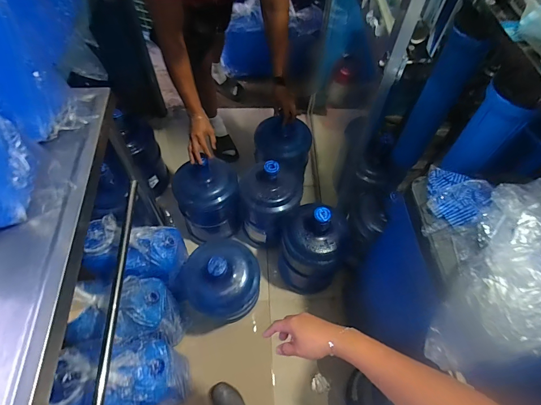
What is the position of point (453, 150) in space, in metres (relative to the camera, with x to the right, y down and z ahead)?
(0.498, -0.141, 0.874)

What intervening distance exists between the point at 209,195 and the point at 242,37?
1184 mm

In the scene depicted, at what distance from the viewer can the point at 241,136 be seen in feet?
6.221

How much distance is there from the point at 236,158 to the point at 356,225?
886 mm

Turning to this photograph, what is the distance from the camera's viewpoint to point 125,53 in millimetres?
1525

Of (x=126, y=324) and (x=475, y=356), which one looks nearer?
(x=475, y=356)

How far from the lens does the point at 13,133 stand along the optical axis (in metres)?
0.558

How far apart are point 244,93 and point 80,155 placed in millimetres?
1617

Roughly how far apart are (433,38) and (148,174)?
4.210ft

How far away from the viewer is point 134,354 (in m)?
0.892

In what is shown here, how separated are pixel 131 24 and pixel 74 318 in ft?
4.276

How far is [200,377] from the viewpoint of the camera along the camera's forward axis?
1.468 m

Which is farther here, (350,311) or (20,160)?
(350,311)

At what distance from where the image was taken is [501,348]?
516mm

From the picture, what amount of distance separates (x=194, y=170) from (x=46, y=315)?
31.73 inches

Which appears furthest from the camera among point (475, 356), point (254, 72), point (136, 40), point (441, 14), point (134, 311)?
point (254, 72)

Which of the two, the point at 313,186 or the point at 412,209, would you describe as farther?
the point at 313,186

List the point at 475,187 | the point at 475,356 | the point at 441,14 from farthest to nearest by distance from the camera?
1. the point at 441,14
2. the point at 475,187
3. the point at 475,356

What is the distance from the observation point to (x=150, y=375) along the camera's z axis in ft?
2.878

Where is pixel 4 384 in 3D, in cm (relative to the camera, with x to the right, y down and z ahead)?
(-38.0, 25.9, 45.8)

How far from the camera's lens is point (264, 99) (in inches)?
84.16

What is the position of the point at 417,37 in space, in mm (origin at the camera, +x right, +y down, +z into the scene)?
(327, -366, 712)

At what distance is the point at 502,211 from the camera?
2.003 feet
